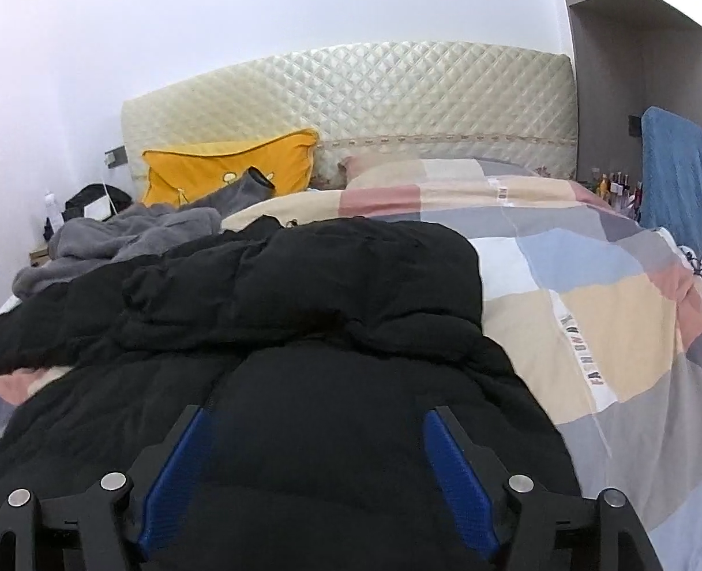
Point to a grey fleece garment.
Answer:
(126,238)

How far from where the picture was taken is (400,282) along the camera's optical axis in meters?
0.357

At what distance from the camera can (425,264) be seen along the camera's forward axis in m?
0.372

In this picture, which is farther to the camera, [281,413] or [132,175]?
[132,175]

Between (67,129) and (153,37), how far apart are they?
2.089 ft

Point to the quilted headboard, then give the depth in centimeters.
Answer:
[351,94], 104.9 centimeters

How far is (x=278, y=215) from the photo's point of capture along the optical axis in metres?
0.765

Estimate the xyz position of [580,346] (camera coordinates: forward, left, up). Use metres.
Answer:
(0.360, -0.281, -0.066)

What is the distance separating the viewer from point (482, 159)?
981 mm

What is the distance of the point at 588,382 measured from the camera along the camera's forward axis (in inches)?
12.01

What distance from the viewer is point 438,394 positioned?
27.2cm

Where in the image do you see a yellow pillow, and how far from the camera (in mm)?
[230, 163], 1045 mm

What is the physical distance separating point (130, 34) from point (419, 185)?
53.07 inches

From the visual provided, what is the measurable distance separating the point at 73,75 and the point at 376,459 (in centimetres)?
188.7

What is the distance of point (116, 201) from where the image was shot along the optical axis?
1.263 m

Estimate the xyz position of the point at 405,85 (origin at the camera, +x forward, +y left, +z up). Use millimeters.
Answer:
(1020, -193, 651)

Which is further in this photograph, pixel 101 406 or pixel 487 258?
pixel 487 258

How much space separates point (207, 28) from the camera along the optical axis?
1001 mm

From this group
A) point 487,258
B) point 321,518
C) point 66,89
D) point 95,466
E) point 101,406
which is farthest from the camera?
point 66,89

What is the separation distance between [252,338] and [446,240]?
249mm

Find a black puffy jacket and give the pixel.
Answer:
(293, 325)

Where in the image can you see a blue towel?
[674,175]
